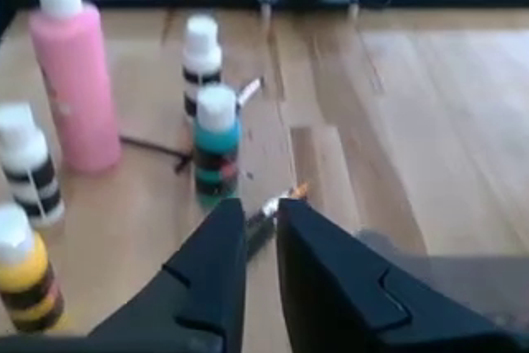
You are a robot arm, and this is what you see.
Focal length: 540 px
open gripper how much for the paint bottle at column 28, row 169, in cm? Roughly 3.2 centimeters.
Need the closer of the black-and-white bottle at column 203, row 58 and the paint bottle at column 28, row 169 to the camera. The paint bottle.
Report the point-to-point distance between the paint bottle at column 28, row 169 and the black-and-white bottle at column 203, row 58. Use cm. Roughly 16.7 centimeters.
